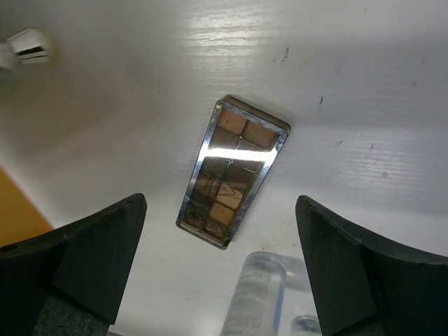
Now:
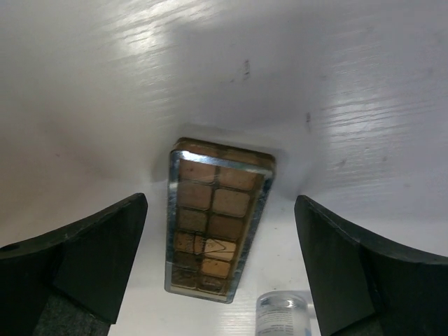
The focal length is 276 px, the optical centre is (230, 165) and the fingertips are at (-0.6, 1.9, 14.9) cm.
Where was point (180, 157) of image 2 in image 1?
[223, 106]
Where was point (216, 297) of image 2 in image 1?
[214, 242]
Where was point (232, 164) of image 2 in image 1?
[258, 120]
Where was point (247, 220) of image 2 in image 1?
[257, 176]
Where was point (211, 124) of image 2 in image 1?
[251, 90]
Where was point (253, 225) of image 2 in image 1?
[259, 181]
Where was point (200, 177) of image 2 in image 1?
[232, 128]
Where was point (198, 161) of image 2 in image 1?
[234, 112]
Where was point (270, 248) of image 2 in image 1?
[268, 207]
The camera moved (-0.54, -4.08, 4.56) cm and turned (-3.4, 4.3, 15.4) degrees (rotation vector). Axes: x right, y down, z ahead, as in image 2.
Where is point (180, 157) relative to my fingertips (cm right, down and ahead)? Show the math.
Same point in image 1: (223, 106)
Lens distortion: small
With the camera's turn undone = (223, 106) rotated by (3.4, -4.3, -15.4) degrees = (184, 95)
Disparity in y = 95 - 157 = -62 px
Pixels from centre = 95 - 165 = -70 px
Depth = (focal length * move down - pixels from centre * move ahead) / disparity = (276 * (-4.08) - (-70) * 4.56) / (-62) = (-1126.08 - (-319.2)) / (-62) = -806.88 / (-62) = 13.0 cm
Right of the camera = (x - centre x) * depth / focal length = (180 - 230) * 13.0 / 276 = -2.4 cm
Down from the camera = (y - centre y) * depth / focal length = (157 - 165) * 13.0 / 276 = -0.4 cm
From the fingertips = (right, down, depth) - fingertips = (-2.4, -0.4, 13.0) - (-0.6, 1.9, 14.9) = (-1.8, -2.3, -1.9) cm
Between the fingers? no
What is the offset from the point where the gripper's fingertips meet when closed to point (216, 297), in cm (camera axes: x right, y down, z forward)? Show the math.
Same point in image 1: (214, 242)
Lens distortion: small
With the camera's turn undone = (214, 242) rotated by (3.4, -4.3, -15.4) degrees = (212, 229)
Disparity in y = 229 - 297 = -68 px
Pixels from centre = 229 - 165 = 64 px
Depth = (focal length * move down - pixels from centre * move ahead) / disparity = (276 * (-4.08) - 64 * 4.56) / (-68) = (-1126.08 - 291.84) / (-68) = -1417.92 / (-68) = 20.9 cm
Right of the camera = (x - centre x) * depth / focal length = (216 - 230) * 20.9 / 276 = -1.1 cm
Down from the camera = (y - centre y) * depth / focal length = (297 - 165) * 20.9 / 276 = 10.0 cm
From the fingertips = (right, down, depth) - fingertips = (-1.1, 10.0, 20.9) - (-0.6, 1.9, 14.9) = (-0.5, 8.1, 6.0) cm
Between the fingers? no
